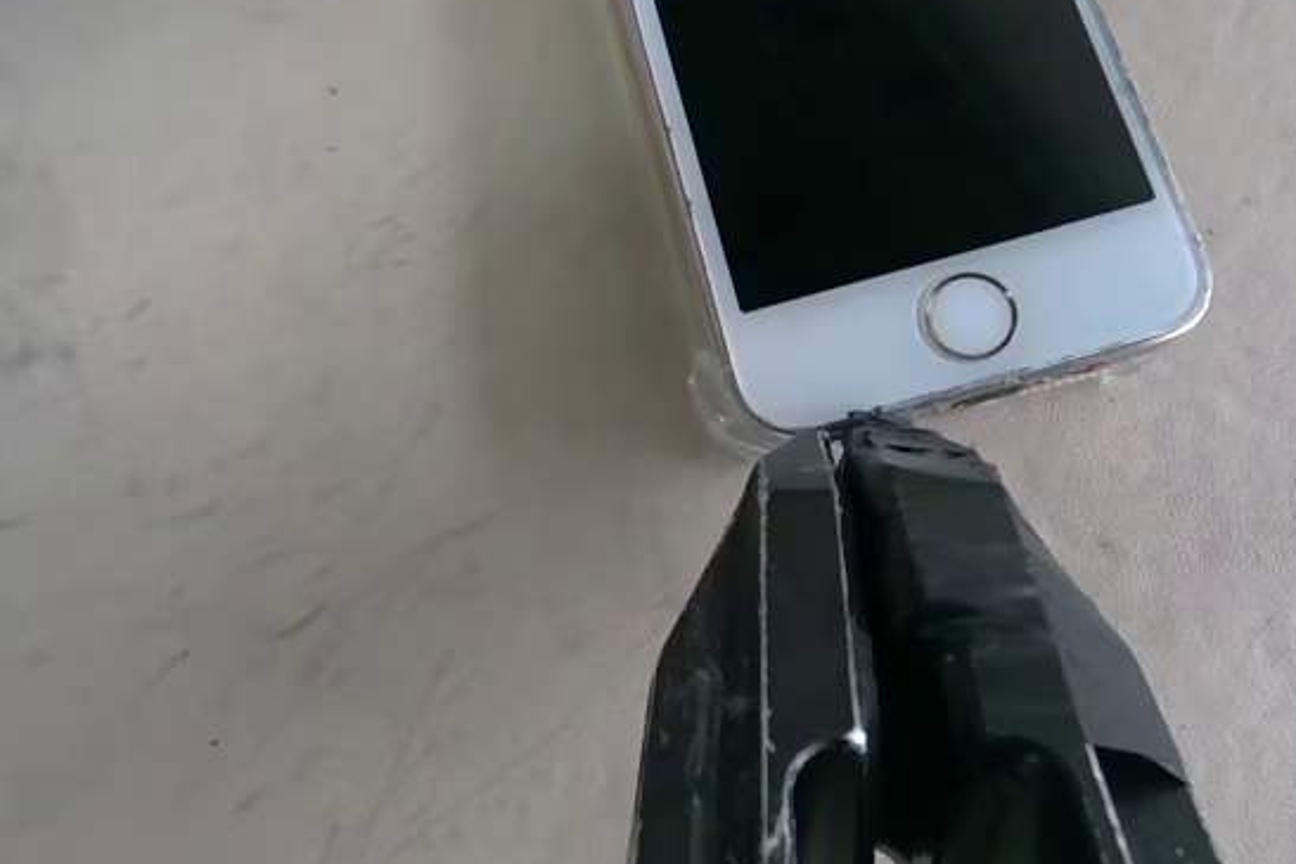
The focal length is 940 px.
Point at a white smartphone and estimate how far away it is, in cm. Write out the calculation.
Location: (934, 211)
Edges: (666, 141), (1099, 17)
Apparent span = sqrt((1099 - 666)^2 + (141 - 17)^2) = 450 px
Physical span: about 5.7 cm
Distance from the camera = focal length * physical span / apparent span = 940 * 5.7 / 450 = 11.9 cm
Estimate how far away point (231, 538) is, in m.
0.119
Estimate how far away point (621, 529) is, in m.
0.118
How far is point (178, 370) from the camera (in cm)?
12.4
